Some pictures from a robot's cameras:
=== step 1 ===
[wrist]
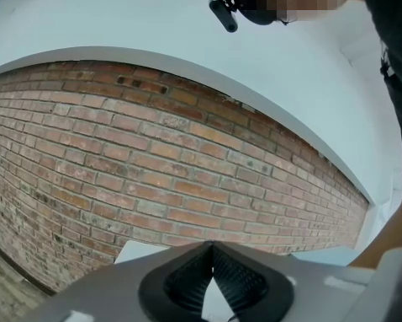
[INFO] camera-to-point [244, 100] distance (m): 0.483
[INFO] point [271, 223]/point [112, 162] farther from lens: point [271, 223]
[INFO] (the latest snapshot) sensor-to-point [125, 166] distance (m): 0.450
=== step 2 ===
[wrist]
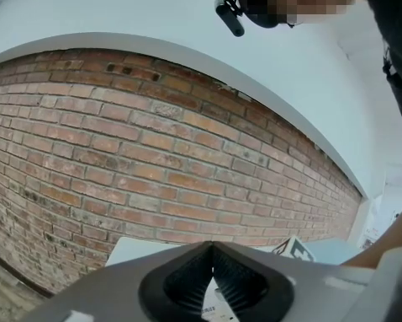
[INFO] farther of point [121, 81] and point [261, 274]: point [121, 81]
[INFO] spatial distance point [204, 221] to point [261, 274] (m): 0.484
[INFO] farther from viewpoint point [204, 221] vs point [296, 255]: point [204, 221]
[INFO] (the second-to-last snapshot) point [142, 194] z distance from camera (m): 0.454
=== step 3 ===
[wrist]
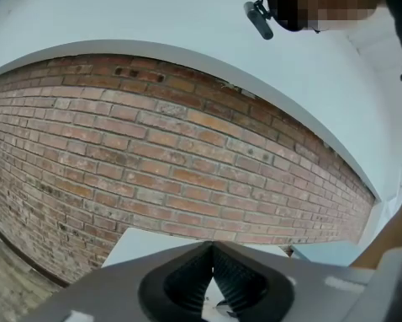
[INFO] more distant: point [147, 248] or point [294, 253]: point [294, 253]
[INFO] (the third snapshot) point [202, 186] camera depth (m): 0.503
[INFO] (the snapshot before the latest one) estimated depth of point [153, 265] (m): 0.055
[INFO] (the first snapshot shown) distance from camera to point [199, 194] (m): 0.491
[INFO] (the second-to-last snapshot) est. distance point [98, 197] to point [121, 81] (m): 0.435
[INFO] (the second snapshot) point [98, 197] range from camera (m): 0.395
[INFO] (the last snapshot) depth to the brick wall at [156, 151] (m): 0.478
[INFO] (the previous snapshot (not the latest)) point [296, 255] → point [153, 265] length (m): 0.197
